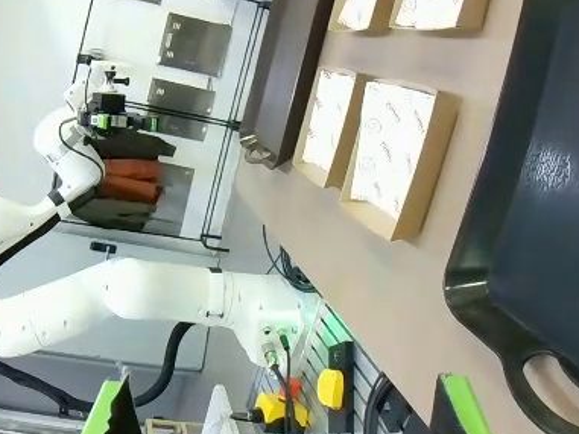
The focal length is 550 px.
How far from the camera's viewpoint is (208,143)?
4434 millimetres

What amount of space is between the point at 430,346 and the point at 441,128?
19.6cm

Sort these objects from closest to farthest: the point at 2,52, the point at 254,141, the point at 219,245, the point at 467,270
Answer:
the point at 467,270 → the point at 254,141 → the point at 2,52 → the point at 219,245

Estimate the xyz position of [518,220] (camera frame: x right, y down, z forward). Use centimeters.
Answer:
(16.8, 0.2, 38.0)

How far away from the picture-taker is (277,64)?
102.6cm

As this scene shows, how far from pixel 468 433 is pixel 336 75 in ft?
2.127

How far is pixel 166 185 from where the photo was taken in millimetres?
4420

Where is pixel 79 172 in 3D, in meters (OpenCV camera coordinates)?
(-0.427, -0.094, 1.069)

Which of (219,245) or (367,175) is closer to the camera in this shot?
(367,175)

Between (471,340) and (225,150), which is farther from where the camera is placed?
(225,150)

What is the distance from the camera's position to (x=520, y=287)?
0.368m

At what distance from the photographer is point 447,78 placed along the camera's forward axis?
50.4 centimetres

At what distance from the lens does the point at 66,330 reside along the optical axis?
3.119ft

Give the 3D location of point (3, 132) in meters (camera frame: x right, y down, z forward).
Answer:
(-2.248, -0.684, 3.921)

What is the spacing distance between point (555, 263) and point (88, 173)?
950 mm

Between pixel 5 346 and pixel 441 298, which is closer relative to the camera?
pixel 441 298

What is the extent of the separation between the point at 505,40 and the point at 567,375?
0.275 m

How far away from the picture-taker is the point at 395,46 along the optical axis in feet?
2.002

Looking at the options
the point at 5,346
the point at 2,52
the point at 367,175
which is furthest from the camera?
the point at 2,52

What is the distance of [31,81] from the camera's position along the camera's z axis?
389.1 centimetres

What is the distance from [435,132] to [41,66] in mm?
4126

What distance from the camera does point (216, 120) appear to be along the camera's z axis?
14.415 ft

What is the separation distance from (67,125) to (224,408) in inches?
29.40
